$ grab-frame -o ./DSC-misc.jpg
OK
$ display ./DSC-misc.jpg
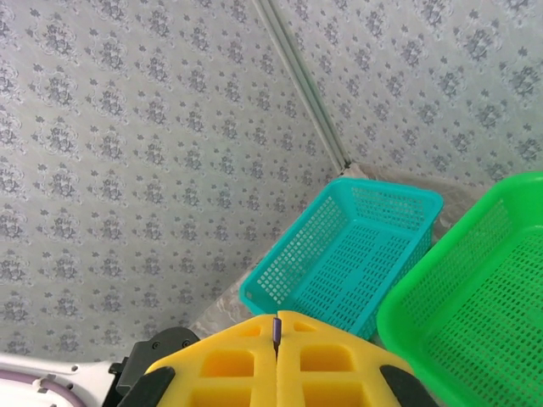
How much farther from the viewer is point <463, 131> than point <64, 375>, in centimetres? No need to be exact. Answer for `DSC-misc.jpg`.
32 centimeters.

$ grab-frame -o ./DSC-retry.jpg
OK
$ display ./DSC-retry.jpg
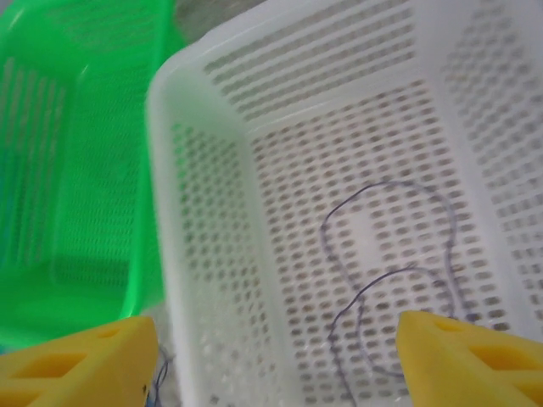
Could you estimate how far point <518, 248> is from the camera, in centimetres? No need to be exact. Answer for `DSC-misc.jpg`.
54 centimeters.

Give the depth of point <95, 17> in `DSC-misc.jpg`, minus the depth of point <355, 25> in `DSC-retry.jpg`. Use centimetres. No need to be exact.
34 centimeters.

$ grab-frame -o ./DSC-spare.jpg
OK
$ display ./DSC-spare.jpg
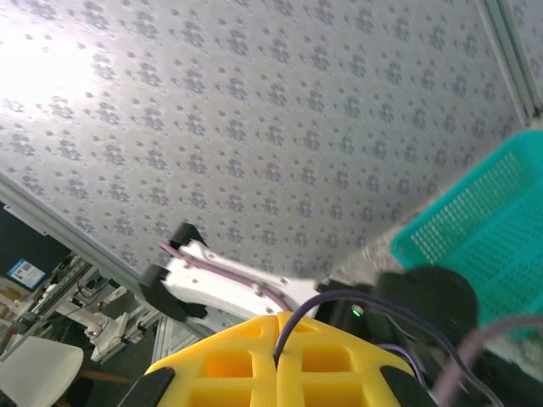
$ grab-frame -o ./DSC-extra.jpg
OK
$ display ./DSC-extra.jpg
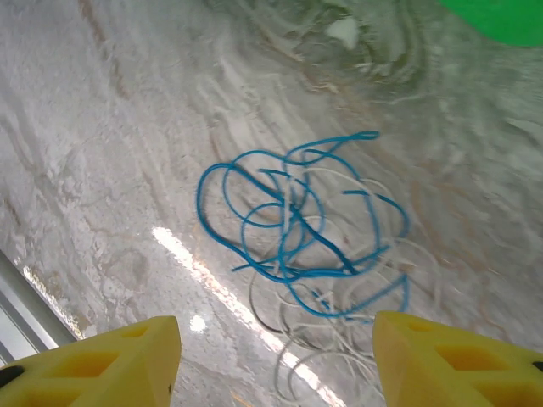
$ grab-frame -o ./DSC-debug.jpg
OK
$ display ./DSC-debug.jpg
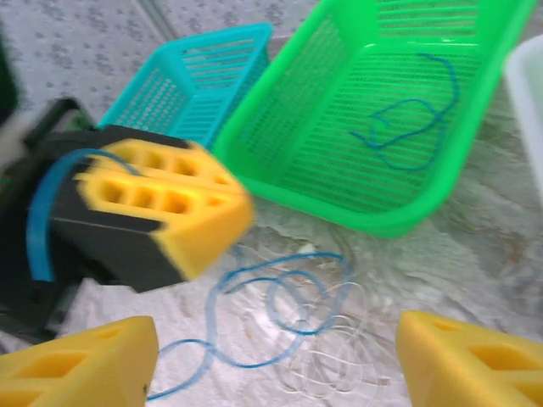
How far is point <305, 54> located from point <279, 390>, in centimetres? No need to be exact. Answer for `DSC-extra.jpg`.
22 centimeters.

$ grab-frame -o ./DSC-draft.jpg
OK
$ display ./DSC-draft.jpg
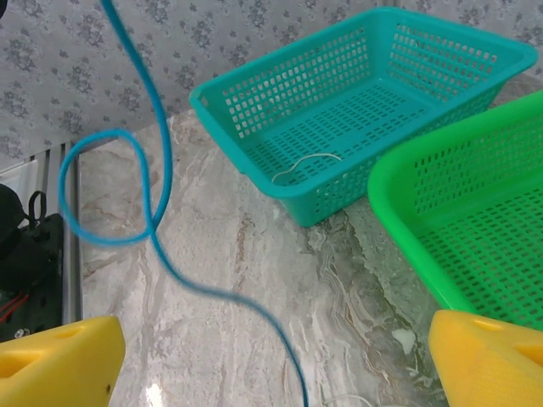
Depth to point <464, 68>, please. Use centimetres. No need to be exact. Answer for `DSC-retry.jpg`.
25 centimeters.

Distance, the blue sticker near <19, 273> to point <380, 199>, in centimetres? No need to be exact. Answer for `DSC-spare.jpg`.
92 centimeters.

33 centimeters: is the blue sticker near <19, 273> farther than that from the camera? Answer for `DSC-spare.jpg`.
Yep.

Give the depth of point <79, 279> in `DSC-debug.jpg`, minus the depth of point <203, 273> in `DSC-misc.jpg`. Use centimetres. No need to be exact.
-70 centimeters.

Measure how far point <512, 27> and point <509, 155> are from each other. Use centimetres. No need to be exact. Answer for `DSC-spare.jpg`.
30 centimeters.

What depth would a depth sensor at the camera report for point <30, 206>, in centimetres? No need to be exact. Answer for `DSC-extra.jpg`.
27 centimeters.

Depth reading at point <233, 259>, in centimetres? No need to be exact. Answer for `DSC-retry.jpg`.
29 centimeters.

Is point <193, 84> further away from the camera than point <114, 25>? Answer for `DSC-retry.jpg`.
Nope.

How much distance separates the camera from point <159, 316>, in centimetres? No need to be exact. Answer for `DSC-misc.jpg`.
81 centimeters.

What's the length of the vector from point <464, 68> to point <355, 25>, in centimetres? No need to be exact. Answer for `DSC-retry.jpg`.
9 centimeters.

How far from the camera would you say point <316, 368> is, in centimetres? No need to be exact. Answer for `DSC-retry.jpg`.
29 centimeters.

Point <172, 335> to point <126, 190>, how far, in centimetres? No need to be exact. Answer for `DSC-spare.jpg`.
61 centimeters.

